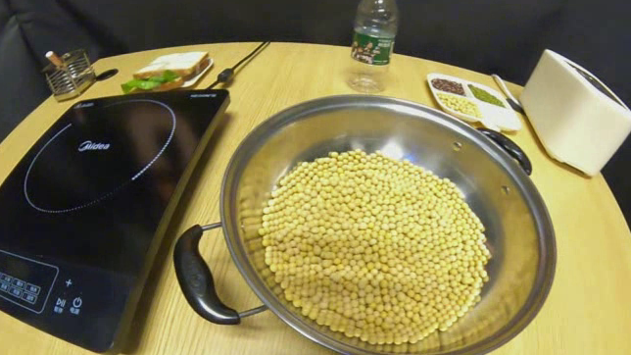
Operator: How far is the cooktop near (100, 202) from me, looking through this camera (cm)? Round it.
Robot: It's about 24 centimetres away.
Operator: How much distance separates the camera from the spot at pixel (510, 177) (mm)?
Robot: Depth: 264 millimetres.
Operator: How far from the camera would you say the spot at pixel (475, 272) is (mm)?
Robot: 239 millimetres from the camera.
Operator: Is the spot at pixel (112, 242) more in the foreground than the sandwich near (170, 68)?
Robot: Yes.
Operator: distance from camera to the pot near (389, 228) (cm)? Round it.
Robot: About 27 centimetres from the camera.
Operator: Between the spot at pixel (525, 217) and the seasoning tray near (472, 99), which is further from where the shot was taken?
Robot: I think the seasoning tray near (472, 99).
